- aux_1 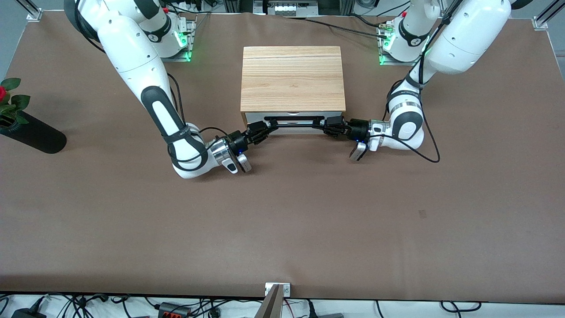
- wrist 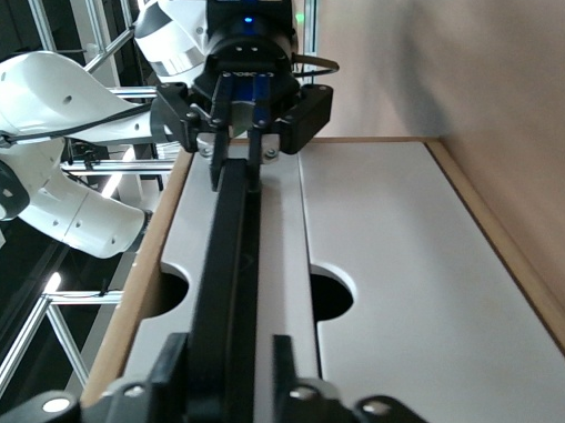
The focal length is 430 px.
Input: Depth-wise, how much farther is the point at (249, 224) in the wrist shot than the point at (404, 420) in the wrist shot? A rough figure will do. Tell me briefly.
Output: It's 0.12 meters deeper.
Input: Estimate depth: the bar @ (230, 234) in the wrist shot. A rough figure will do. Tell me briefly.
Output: I'd estimate 0.19 meters.
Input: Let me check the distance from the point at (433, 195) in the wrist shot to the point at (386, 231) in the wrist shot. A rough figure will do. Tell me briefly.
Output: It comes to 0.05 meters.
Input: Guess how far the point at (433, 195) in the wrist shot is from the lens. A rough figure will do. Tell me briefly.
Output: Depth: 0.27 meters.
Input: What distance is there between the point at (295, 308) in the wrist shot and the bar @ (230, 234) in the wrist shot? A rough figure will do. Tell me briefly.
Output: Close to 0.05 meters.
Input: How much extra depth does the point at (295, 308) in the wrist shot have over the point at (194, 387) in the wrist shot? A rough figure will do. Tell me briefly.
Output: 0.06 meters behind.
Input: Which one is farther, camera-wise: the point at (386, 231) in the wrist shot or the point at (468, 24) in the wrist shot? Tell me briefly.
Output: It's the point at (468, 24) in the wrist shot.
